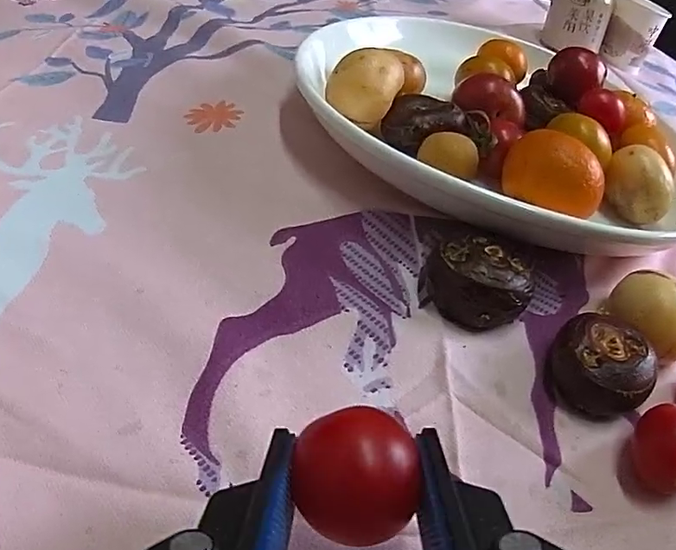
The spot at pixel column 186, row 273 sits 7.7 inches from the camera.
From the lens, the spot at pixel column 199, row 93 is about 12.0 inches away.
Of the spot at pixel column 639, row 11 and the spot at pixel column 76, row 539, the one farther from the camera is the spot at pixel column 639, row 11.
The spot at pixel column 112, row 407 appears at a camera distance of 5.9 inches.
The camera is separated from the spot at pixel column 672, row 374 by 7.4 inches.
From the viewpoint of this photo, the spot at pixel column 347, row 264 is 8.3 inches away.
